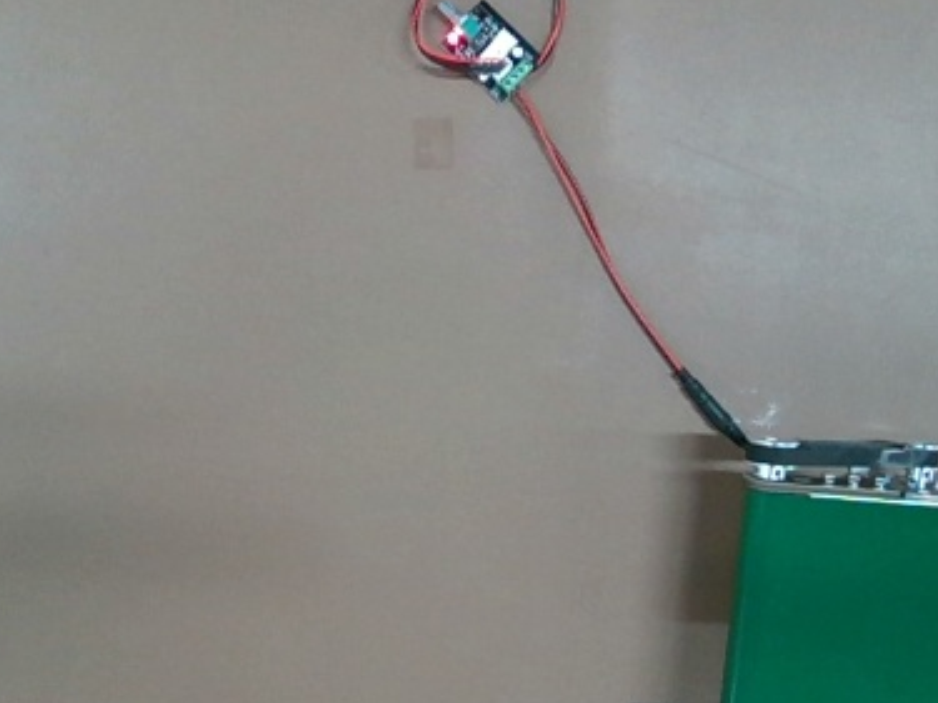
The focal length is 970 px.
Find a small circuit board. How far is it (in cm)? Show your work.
Location: (481, 36)
Endpoints: (445, 3), (521, 79)
Span in pixels = sqrt((521 - 445)**2 + (79 - 3)**2) = 107 px
Actual span ~ 6.3 cm
Distance = focal length * actual span / span in pixels = 970 * 6.3 / 107 = 57.1 cm
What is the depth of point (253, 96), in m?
0.564
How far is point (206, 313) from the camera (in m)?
0.576
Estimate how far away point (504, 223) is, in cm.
57.4
